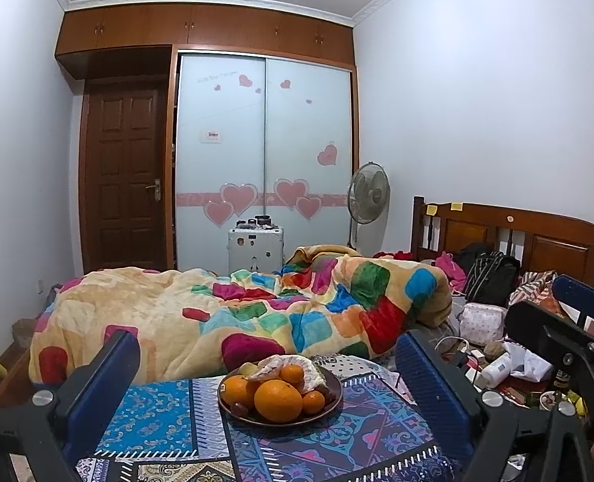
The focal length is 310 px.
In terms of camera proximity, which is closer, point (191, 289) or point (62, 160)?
point (191, 289)

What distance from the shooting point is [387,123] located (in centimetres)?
215.4

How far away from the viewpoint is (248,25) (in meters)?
2.062

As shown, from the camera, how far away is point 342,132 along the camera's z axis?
250.6 cm

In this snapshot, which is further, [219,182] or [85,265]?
[85,265]

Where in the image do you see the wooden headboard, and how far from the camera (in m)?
(520,237), 1.220 m

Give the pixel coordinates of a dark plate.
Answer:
(331, 407)

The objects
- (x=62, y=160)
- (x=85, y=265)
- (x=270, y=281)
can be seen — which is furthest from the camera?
(x=85, y=265)

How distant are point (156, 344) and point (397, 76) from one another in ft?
7.276

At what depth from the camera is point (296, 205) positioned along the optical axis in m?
2.453

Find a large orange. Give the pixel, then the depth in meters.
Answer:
[279, 401], 0.363 meters

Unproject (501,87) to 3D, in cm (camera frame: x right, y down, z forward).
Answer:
(105.9, -77.0, 117.4)

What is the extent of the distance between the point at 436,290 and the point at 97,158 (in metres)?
2.857

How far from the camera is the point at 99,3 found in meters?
1.561

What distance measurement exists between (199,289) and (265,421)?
0.786 metres

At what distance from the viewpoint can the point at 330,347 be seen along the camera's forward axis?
2.550 ft

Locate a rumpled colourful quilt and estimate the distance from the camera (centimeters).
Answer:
(247, 313), 92.3 centimeters

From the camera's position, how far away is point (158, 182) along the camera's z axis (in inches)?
102.04

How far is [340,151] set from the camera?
252.1 centimetres

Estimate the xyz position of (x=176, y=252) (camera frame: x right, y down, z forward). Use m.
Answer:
(-0.896, 0.086, 2.200)

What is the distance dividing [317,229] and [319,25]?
1.837 m
